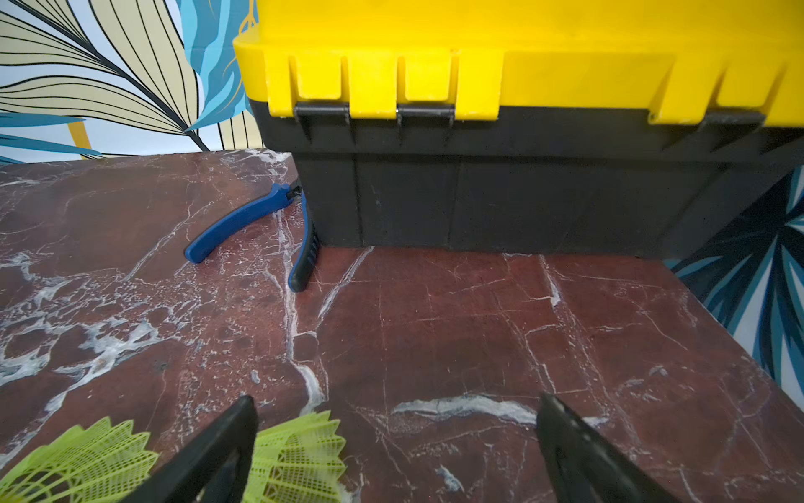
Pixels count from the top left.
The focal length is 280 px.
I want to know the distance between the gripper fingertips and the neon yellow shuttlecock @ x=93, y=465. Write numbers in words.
Seven inches.

